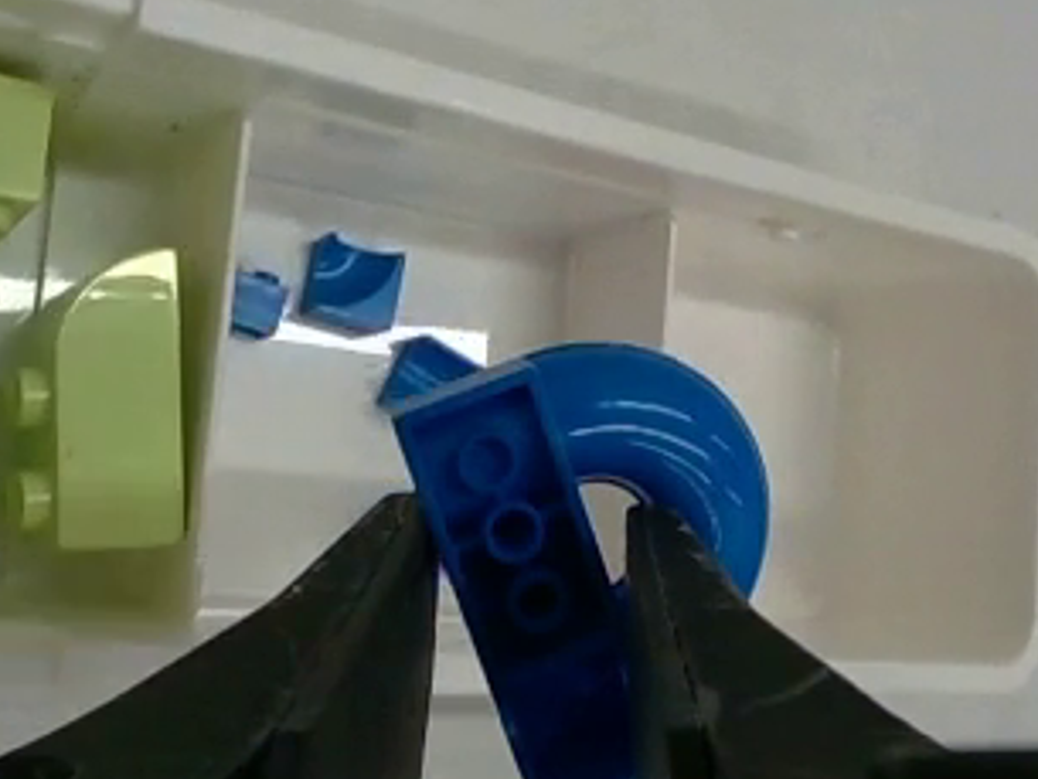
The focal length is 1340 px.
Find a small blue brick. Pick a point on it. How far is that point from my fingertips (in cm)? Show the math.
Where the fingertips would meet: at (551, 532), depth ≈ 14.9 cm
Small blue brick: at (348, 290), depth ≈ 25.9 cm
Ahead = object depth − fingertip depth = 25.9 − 14.9 = 11.0 cm
Right of the fingertips ≈ -4.4 cm
Down from the fingertips ≈ -3.5 cm
Total distance = √(ahead² + right² + down²) = √(11.0² + (-4.4)² + (-3.5)²) = 12.4 cm
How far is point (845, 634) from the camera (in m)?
0.321
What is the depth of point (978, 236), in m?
0.279
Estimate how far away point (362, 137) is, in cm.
22.9
